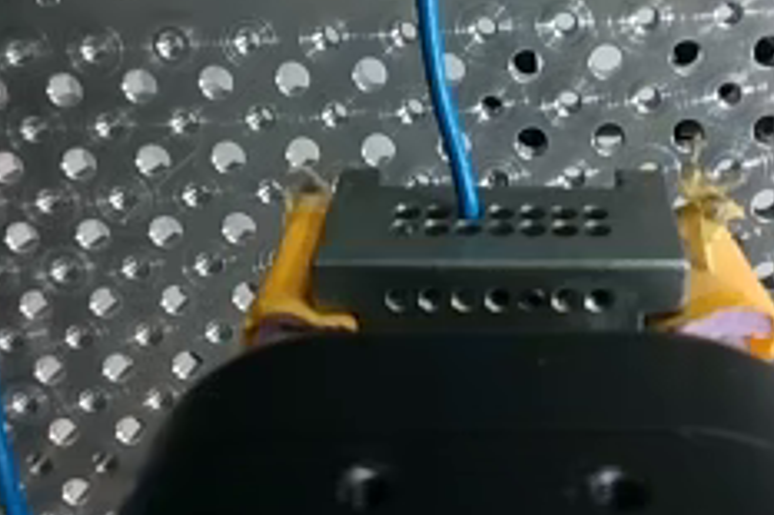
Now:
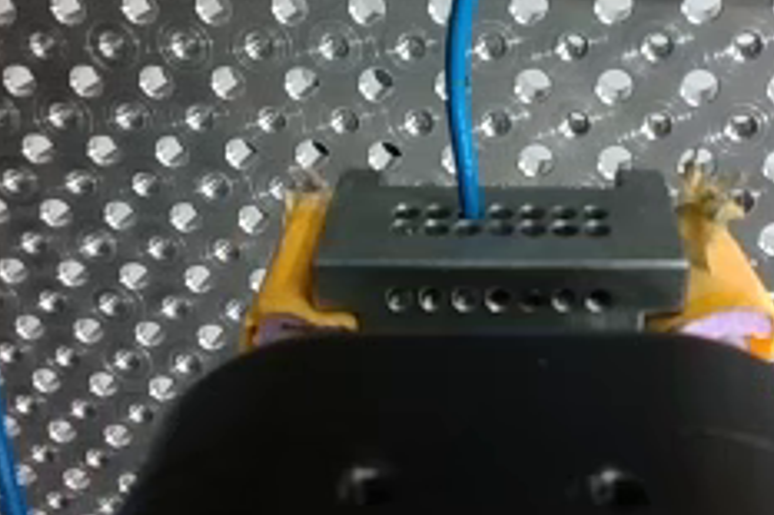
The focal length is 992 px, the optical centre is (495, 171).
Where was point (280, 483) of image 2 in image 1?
on the gripper
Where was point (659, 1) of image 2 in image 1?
hidden
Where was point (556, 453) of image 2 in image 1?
on the gripper
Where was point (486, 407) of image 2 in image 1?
on the gripper
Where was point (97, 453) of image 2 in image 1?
out of view
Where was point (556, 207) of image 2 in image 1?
on the gripper
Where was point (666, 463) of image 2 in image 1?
on the gripper
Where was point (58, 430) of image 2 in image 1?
out of view
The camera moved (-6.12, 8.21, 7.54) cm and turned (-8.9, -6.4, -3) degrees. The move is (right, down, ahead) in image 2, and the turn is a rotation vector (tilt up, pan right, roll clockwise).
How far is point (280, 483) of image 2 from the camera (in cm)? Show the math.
Match in image 1: it moves with the camera, so can't triangulate
Depth by eye ≈ 7.2 cm
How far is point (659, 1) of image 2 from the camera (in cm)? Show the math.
Match in image 1: hidden, so can't triangulate
Depth by eye ≈ 23.0 cm
